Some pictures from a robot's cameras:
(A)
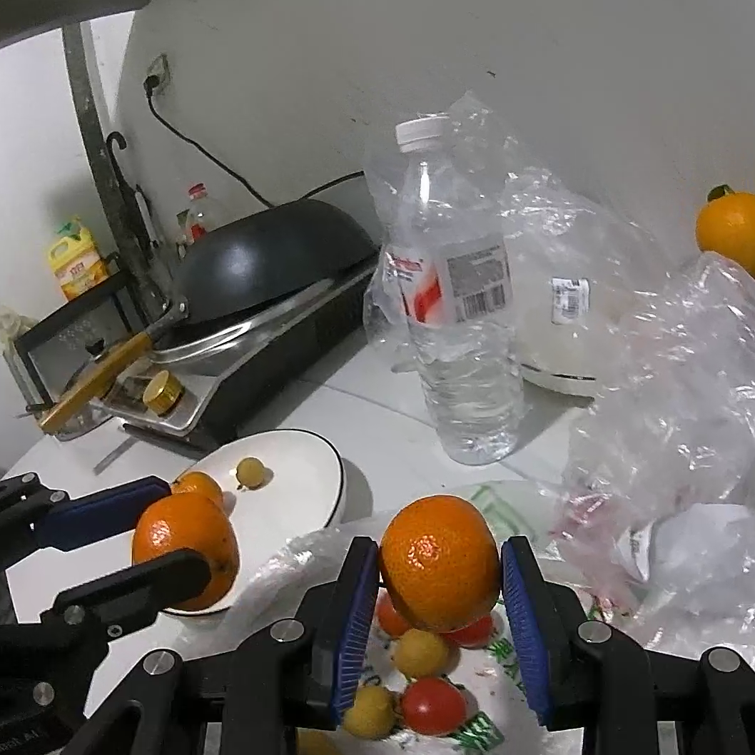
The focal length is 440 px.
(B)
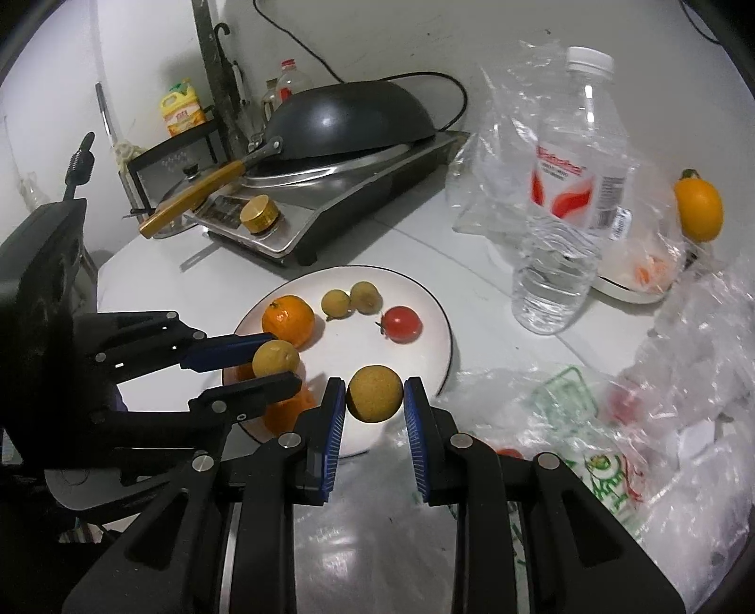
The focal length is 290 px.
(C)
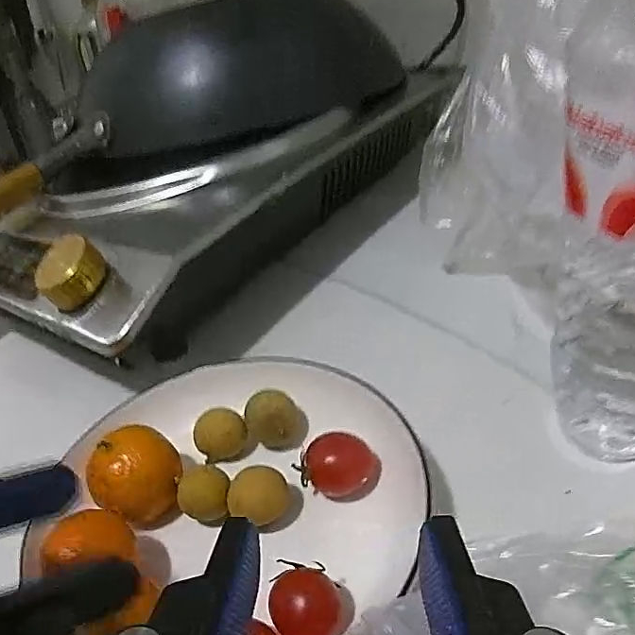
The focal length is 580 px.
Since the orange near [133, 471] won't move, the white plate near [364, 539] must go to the left in the image to meet it.
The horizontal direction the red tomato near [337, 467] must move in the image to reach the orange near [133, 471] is left.
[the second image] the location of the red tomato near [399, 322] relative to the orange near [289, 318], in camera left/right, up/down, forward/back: 8.5 centimeters to the right, 0.3 centimeters down and 0.0 centimeters forward
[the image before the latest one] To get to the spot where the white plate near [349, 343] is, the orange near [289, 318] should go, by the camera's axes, 4.6 centimeters to the right, 2.1 centimeters down and 1.8 centimeters forward.
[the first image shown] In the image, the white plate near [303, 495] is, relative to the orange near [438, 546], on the left.
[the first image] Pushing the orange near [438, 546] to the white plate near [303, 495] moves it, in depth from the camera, farther
